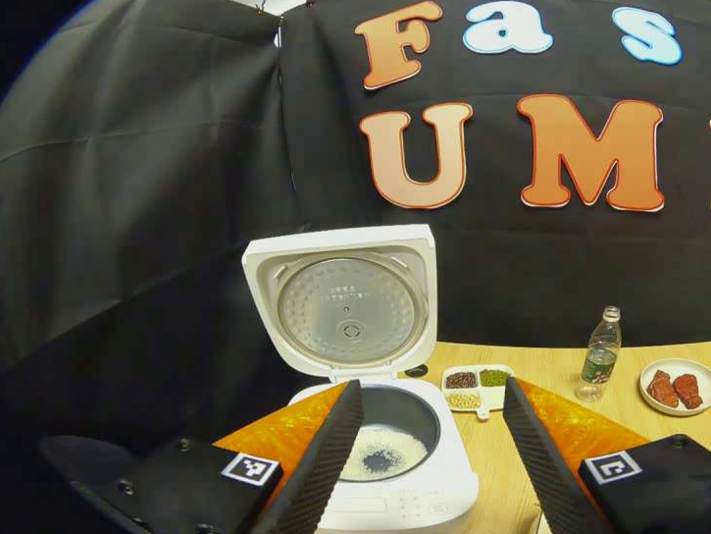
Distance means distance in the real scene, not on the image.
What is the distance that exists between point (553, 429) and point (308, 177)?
1.105 m

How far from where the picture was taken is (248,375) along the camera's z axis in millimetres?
901

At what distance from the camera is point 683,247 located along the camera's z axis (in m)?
0.420

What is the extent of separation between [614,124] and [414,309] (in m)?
0.644

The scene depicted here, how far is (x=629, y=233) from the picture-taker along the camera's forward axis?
50.9cm

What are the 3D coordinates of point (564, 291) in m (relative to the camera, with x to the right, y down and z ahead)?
(0.515, 0.074, 0.655)

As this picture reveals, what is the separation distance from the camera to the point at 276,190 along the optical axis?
3.344 ft

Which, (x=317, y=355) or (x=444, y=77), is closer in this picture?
(x=317, y=355)

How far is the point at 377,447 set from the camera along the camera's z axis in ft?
1.450

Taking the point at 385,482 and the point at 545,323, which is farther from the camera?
the point at 545,323

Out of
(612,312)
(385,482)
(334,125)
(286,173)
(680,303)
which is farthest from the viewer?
(286,173)

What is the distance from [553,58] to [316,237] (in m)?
0.724

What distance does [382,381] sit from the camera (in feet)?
1.562

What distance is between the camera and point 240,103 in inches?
33.22

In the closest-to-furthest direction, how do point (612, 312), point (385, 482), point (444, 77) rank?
point (385, 482) < point (612, 312) < point (444, 77)

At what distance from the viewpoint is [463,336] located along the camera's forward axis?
0.884 m

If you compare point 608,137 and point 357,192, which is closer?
point 608,137

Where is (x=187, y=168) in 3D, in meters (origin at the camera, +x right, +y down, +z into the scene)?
(-0.463, -0.282, 0.716)

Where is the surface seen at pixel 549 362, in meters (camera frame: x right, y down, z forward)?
(0.454, 0.273, 0.619)

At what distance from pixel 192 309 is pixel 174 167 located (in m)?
0.411

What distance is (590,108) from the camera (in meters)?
0.472

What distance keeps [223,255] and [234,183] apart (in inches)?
9.59

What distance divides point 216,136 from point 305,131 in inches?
13.49
